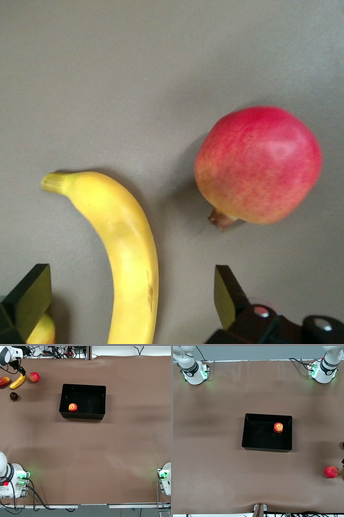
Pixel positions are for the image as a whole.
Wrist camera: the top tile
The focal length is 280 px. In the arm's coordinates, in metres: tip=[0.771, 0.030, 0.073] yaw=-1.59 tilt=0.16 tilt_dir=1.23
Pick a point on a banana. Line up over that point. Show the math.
Banana: at (123, 251)
Where the gripper would land: (144, 257)
Offset right in the picture ≈ -0.015 m
Offset up in the picture ≈ 0.005 m
Picture right, in the arm's axes = (cos(yaw), sin(yaw)) = (cos(-1.59), sin(-1.59)) = (-0.019, -1.000)
Picture up, in the arm's axes = (-sin(yaw), cos(yaw)) = (1.000, -0.019)
Move = offset right × picture right + offset up × picture up = -0.015 × (-0.019, -1.000) + 0.005 × (1.000, -0.019) = (0.005, 0.015) m
Target = tip + move = (0.771, 0.030) + (0.005, 0.015) = (0.776, 0.045) m
Distance to move = √(0.005² + 0.015²) = 0.016 m
Lined up before the move (within 0.02 m)? 0.016 < 0.02, so yes
